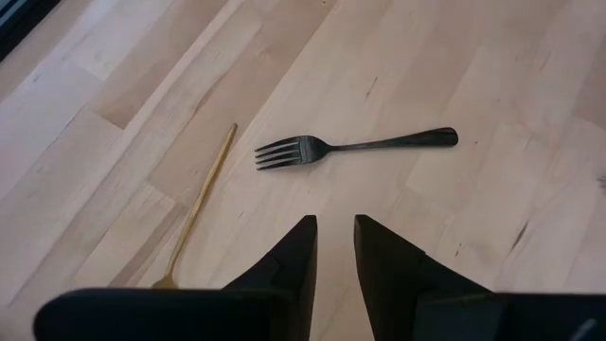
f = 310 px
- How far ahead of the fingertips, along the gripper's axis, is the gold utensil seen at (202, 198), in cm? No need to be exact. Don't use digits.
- Thirteen centimetres.
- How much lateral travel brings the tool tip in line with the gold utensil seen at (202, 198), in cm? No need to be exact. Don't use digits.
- Left: ten centimetres.
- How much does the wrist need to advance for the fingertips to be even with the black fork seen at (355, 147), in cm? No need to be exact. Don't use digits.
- Sixteen centimetres.
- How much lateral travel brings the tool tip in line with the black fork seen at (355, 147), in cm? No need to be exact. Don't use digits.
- Right: three centimetres.
